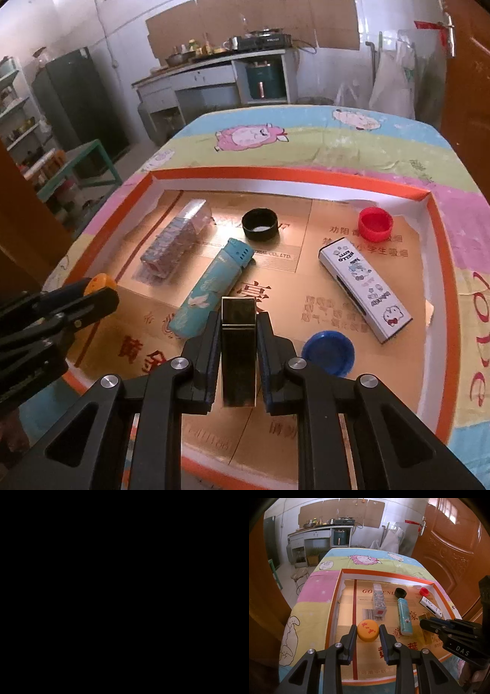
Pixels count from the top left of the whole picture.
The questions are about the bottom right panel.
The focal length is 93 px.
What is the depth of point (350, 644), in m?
0.08
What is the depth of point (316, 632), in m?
0.13
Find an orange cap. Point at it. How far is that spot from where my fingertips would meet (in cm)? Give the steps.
Where the fingertips would meet: pixel (368, 627), depth ≈ 13.1 cm
Orange cap: pixel (367, 630), depth ≈ 11.6 cm
Forward = object depth - fingertip depth = 11.6 - 13.1 = -1.5 cm
Right of the fingertips ≈ -0.1 cm
Down from the fingertips ≈ 0.0 cm
Straight-line distance = sqrt(forward^2 + right^2 + down^2) = sqrt((-1.5)^2 + (-0.1)^2 + 0.0^2) = 1.5 cm
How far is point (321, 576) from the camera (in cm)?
22.8
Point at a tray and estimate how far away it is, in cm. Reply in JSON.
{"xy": [384, 574], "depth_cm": 23.2}
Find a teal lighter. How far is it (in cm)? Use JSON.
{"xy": [404, 616], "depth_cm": 16.3}
